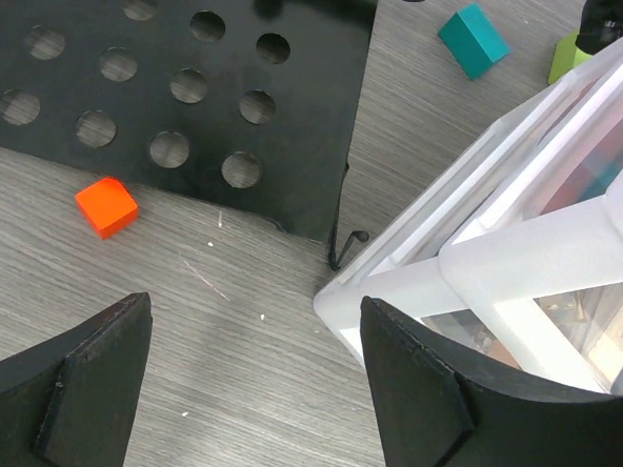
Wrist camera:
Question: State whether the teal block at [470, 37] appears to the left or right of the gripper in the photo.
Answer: Right.

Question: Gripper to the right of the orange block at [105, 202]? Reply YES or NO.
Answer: YES.

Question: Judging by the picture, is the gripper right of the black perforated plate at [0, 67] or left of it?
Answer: Right.

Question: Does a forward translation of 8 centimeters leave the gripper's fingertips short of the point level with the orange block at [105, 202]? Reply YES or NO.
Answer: YES.

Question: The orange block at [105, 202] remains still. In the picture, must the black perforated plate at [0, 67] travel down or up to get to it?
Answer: Down.

